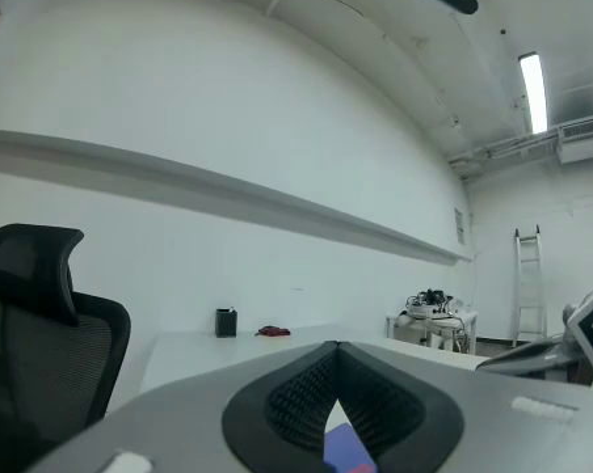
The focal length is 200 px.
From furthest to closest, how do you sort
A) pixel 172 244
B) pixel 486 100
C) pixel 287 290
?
1. pixel 486 100
2. pixel 287 290
3. pixel 172 244

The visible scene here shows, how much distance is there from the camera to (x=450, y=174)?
5408 millimetres

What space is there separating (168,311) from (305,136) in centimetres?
259.8

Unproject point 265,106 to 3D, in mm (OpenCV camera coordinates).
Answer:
(-459, -1668, 2384)

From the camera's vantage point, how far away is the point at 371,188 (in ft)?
10.18

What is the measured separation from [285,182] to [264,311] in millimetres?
1515

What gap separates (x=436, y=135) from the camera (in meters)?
4.62

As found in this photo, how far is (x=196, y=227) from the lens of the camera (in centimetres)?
205.7

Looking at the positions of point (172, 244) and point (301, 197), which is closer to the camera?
point (172, 244)

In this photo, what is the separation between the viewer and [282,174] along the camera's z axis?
7.753 ft

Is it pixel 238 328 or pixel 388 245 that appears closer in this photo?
pixel 238 328

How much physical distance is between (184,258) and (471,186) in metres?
9.48

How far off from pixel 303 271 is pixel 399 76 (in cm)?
464.5

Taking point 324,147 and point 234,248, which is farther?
point 324,147

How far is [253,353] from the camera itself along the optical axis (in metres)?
1.31

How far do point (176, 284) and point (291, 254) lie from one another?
4.356ft

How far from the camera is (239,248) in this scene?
2.23 m

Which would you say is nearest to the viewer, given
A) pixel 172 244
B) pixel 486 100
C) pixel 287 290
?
pixel 172 244

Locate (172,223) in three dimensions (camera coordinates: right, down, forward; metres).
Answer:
(-1.266, -0.143, 1.957)

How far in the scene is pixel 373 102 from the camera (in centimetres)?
360.1

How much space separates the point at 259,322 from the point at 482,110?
288.35 inches

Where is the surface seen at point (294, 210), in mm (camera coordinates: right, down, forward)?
(-30, -349, 2642)

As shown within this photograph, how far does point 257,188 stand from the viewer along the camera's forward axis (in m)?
2.26
